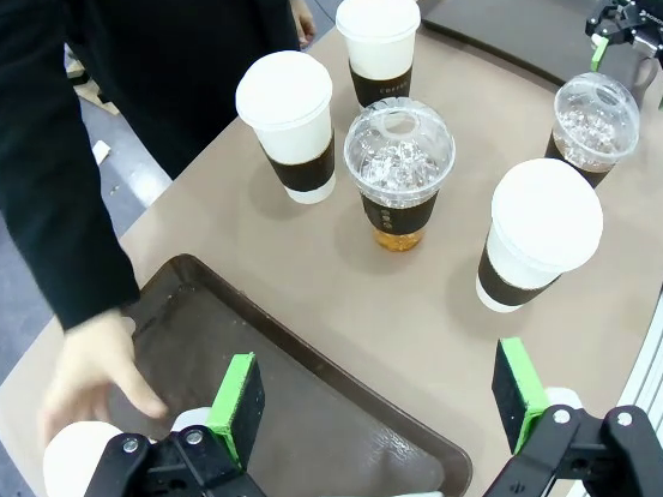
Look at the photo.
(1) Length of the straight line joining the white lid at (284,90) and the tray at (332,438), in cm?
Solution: 32.7 cm
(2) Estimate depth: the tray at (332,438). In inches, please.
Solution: 15.0 in
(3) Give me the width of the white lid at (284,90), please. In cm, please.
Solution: 8.7 cm
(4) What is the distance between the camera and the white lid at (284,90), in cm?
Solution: 37.4 cm
